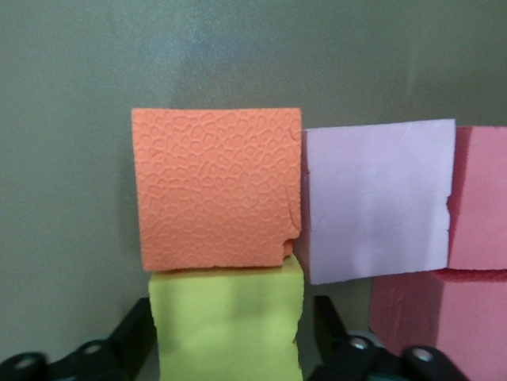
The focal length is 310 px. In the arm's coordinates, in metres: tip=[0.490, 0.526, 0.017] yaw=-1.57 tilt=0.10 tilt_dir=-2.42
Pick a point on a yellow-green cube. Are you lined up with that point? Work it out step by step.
Yellow-green cube: pixel (228, 325)
Where the gripper would land: (235, 303)
Error right in the picture ≈ -0.003 m
Error up in the picture ≈ 0.016 m, ignoring height (the point only appears below the landing spot because of the viewpoint)
Picture right, in the arm's axes = (cos(yaw), sin(yaw)) = (cos(-1.57), sin(-1.57)) = (0.001, -1.000)
Picture up, in the arm's axes = (-sin(yaw), cos(yaw)) = (1.000, 0.001)
Move = error right × picture right + error up × picture up = -0.003 × (0.001, -1.000) + 0.016 × (1.000, 0.001) = (0.016, 0.003) m
Goal = tip + move = (0.490, 0.526) + (0.016, 0.003) = (0.506, 0.529) m
Length of the move = √(0.016² + 0.003²) = 0.016 m
Lined up (within 0.02 m)? 0.016 < 0.02, so yes
